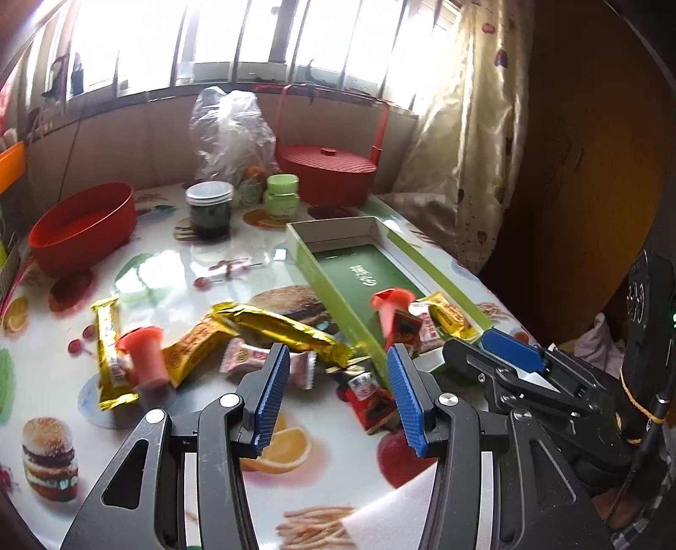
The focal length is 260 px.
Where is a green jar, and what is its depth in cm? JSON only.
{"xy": [282, 201], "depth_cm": 39.0}
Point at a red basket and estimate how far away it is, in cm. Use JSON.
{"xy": [332, 176], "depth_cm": 44.2}
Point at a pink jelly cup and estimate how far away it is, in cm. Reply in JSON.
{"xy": [142, 342], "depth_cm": 16.0}
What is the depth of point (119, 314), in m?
0.21
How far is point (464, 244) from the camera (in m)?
0.69
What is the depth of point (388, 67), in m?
0.55
